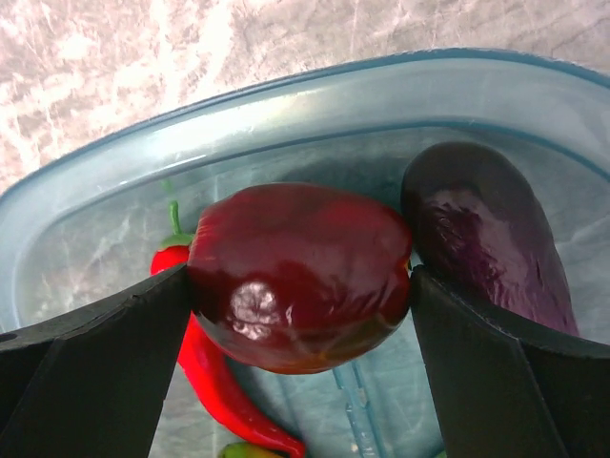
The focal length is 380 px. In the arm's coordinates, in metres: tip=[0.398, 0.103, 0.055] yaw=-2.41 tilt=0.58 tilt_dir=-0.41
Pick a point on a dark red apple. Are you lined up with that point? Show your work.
Dark red apple: at (297, 264)
Where the gripper would land: (298, 273)
Gap right in the picture ≈ 0.012 m
Gap up in the picture ≈ 0.022 m
Picture right, in the arm's axes = (cos(yaw), sin(yaw)) = (cos(-2.41), sin(-2.41)) = (-0.744, -0.668)
Picture up, in the arm's axes = (-sin(yaw), cos(yaw)) = (0.668, -0.744)
Move = gap right × picture right + gap up × picture up = 0.012 × (-0.744, -0.668) + 0.022 × (0.668, -0.744) = (0.006, -0.024) m
Target = tip + move = (0.398, 0.103) + (0.006, -0.024) = (0.404, 0.079) m
Length of the move = √(0.006² + (-0.024)²) = 0.025 m
Lined up (within 0.02 m)? 0.025 ≥ 0.02, so no
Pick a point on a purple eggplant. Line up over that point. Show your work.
Purple eggplant: at (473, 212)
Where the gripper would land: (298, 273)
Gap right in the picture ≈ 0.061 m
Gap up in the picture ≈ 0.033 m
Picture right, in the arm's axes = (cos(yaw), sin(yaw)) = (cos(-2.41), sin(-2.41)) = (-0.744, -0.668)
Picture up, in the arm's axes = (-sin(yaw), cos(yaw)) = (0.668, -0.744)
Move = gap right × picture right + gap up × picture up = 0.061 × (-0.744, -0.668) + 0.033 × (0.668, -0.744) = (-0.023, -0.065) m
Target = tip + move = (0.398, 0.103) + (-0.023, -0.065) = (0.375, 0.038) m
Length of the move = √((-0.023)² + (-0.065)²) = 0.069 m
Lined up before the move (within 0.02 m)? 0.069 ≥ 0.02, so no
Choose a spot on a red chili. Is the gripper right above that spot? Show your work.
Red chili: at (233, 407)
Where the gripper would land: (298, 273)
Gap right in the picture ≈ -0.048 m
Gap up in the picture ≈ -0.105 m
Picture right, in the arm's axes = (cos(yaw), sin(yaw)) = (cos(-2.41), sin(-2.41)) = (-0.744, -0.668)
Picture up, in the arm's axes = (-sin(yaw), cos(yaw)) = (0.668, -0.744)
Move = gap right × picture right + gap up × picture up = -0.048 × (-0.744, -0.668) + (-0.105) × (0.668, -0.744) = (-0.034, 0.110) m
Target = tip + move = (0.398, 0.103) + (-0.034, 0.110) = (0.364, 0.213) m
Length of the move = √((-0.034)² + 0.110²) = 0.115 m
Lined up (within 0.02 m)? 0.115 ≥ 0.02, so no
